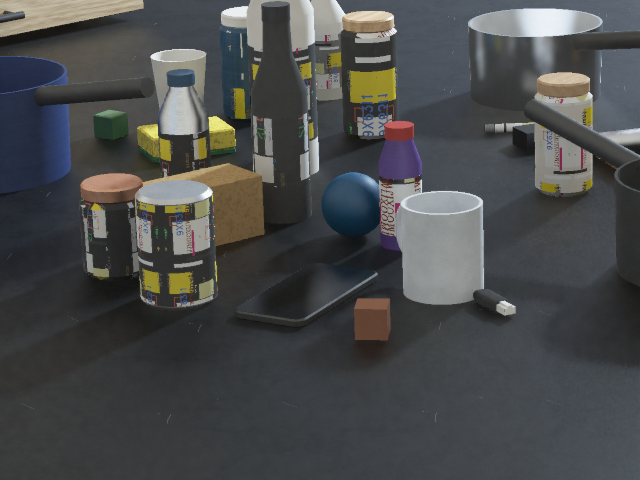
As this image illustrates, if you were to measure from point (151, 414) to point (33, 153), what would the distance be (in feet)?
2.380

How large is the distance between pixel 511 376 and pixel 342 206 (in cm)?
41.6

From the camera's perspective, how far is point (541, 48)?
281.3 centimetres

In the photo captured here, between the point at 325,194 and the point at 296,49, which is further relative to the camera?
the point at 296,49

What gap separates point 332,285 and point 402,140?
0.613 feet

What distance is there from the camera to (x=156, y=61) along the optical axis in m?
2.773

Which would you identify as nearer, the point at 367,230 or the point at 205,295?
the point at 205,295

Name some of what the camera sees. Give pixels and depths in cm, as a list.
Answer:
- jar (369, 73): 270.8 cm
- can (176, 244): 214.5 cm

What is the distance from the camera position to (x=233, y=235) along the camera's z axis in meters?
2.365

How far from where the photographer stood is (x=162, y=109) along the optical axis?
2442mm

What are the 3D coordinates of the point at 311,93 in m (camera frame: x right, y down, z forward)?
(-0.010, -0.165, 2.576)

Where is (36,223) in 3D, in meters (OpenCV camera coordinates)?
(-0.305, -0.018, 2.455)

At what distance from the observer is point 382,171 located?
230.7 cm

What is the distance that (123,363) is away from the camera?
2037 millimetres

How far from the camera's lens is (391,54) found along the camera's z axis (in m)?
2.714

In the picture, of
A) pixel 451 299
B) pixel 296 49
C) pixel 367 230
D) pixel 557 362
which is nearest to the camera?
pixel 557 362

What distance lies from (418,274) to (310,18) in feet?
1.624

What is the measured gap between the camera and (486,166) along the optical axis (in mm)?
2608
